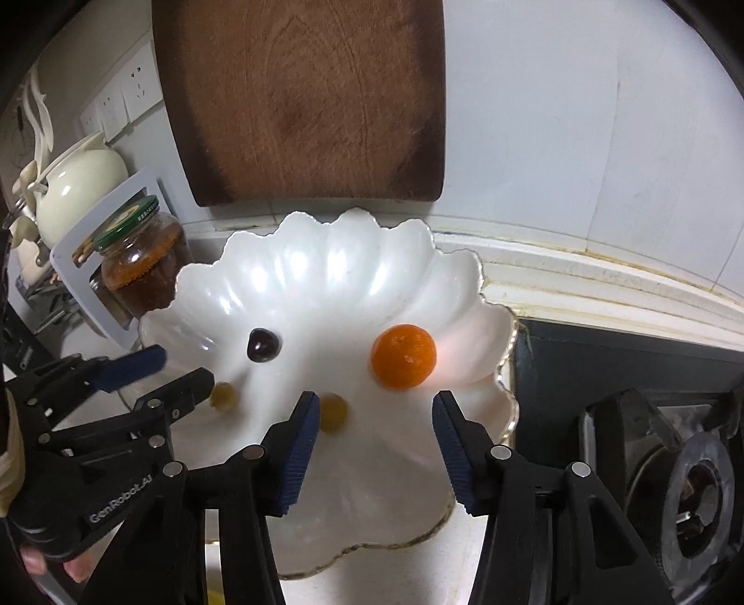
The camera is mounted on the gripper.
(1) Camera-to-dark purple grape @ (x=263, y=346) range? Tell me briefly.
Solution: Its depth is about 21.6 cm.
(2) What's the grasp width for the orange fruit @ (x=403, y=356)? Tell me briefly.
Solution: About 4.5 cm.
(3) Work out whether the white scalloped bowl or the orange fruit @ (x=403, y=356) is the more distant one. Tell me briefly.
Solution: That would be the white scalloped bowl.
